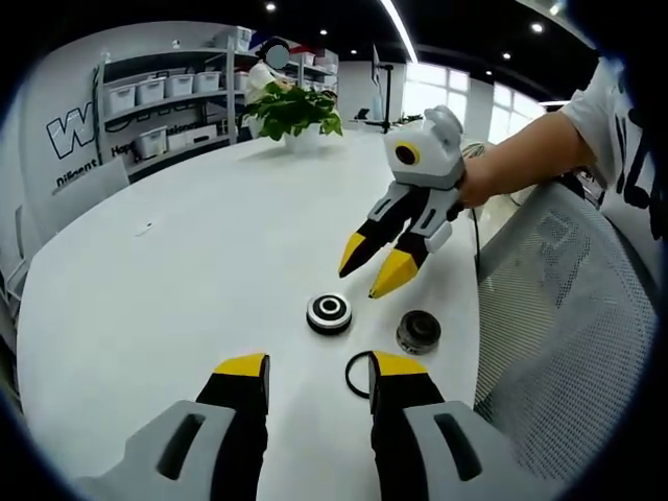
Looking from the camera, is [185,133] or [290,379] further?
[185,133]

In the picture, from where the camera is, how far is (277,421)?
0.130m

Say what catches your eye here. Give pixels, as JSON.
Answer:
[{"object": "ring", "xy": [358, 373]}]

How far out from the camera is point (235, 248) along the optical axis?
0.297 meters

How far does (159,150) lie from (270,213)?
2090mm

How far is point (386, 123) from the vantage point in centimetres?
174.7

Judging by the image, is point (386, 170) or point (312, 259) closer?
point (312, 259)

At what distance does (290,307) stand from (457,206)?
20.6 cm

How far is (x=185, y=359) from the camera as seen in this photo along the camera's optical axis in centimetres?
15.9

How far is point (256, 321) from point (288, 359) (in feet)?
0.175

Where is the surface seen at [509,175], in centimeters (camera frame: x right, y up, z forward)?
(23.2, 10.2, 20.2)

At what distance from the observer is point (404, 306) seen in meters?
0.229

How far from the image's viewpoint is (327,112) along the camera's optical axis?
0.692 metres

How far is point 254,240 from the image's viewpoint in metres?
0.315

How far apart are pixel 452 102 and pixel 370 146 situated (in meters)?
4.473

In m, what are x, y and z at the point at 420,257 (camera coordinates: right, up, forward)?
(0.079, -0.002, 0.186)

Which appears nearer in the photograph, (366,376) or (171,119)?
(366,376)

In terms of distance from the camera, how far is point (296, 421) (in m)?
0.132
